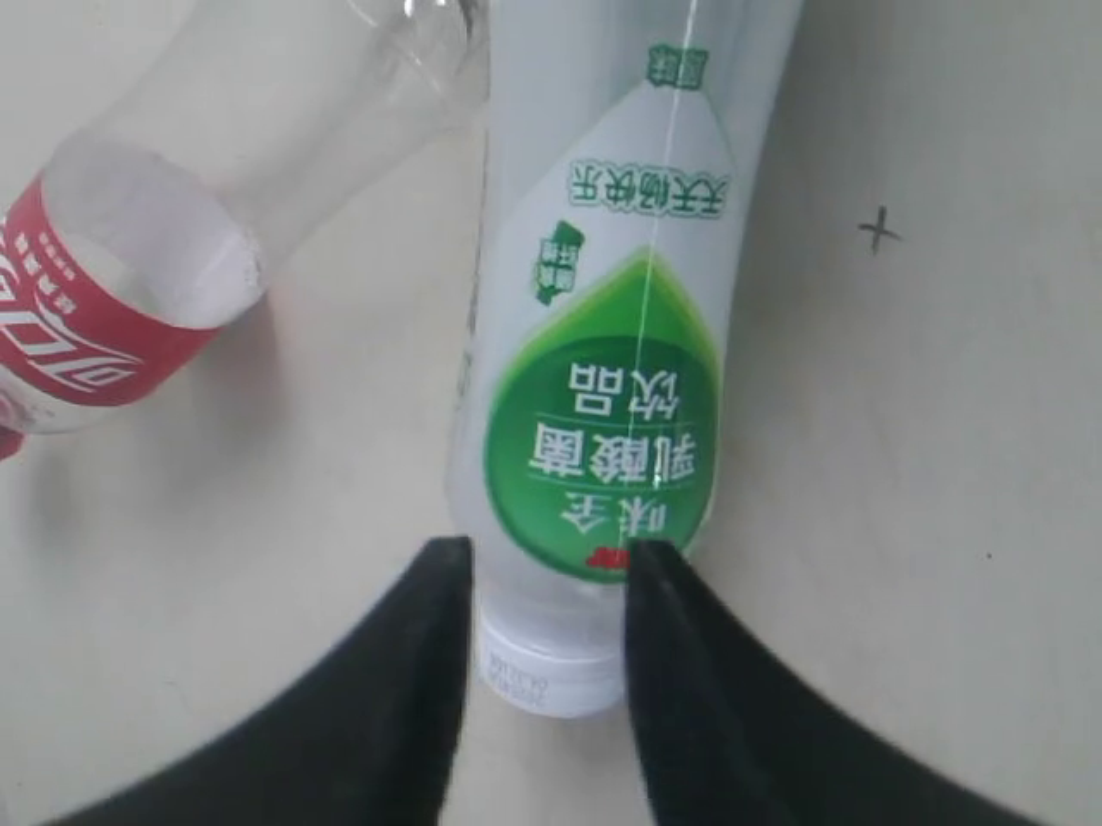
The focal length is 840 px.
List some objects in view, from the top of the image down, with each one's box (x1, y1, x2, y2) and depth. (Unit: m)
- white green plastic bottle: [448, 0, 802, 718]; 0.155 m
- clear bottle red label: [0, 181, 217, 406]; 0.222 m

